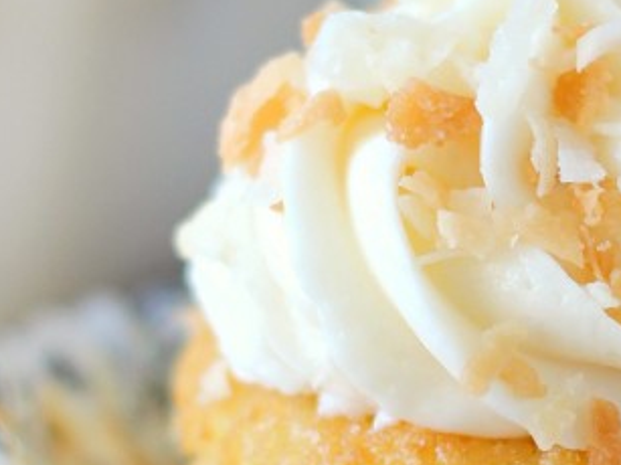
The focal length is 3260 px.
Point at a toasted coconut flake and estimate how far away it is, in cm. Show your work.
Position in the image: (259, 112)
Opposite edges: (227, 168), (298, 51)
Apparent span = √((298 − 227)² + (168 − 51)²) = 137 px
Real span ≈ 1.1 cm
Distance from the camera = focal length × real span / apparent span = 3260 × 1.1 / 137 = 26.2 cm
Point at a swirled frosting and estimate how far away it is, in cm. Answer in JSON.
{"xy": [557, 205], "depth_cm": 26.1}
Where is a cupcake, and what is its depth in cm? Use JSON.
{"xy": [573, 393], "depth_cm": 25.9}
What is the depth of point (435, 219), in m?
0.263
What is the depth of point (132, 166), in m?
0.353
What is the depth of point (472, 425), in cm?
26.2
